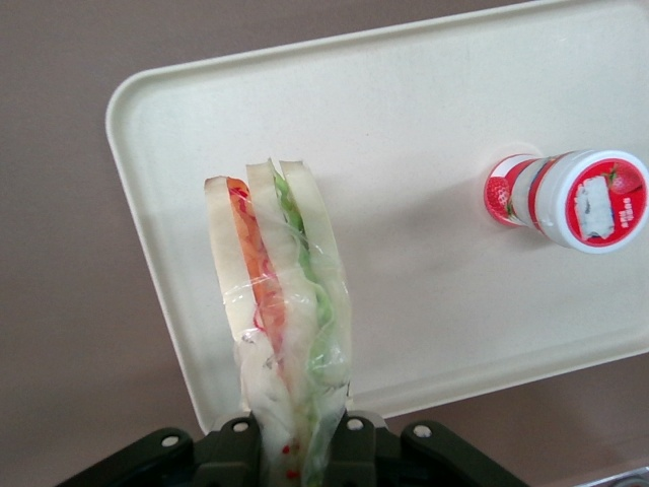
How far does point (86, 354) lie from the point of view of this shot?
approx. 27.2 cm
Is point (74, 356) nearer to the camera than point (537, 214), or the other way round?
point (537, 214)
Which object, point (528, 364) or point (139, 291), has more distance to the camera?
point (528, 364)
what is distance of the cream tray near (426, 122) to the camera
approx. 26.1 cm
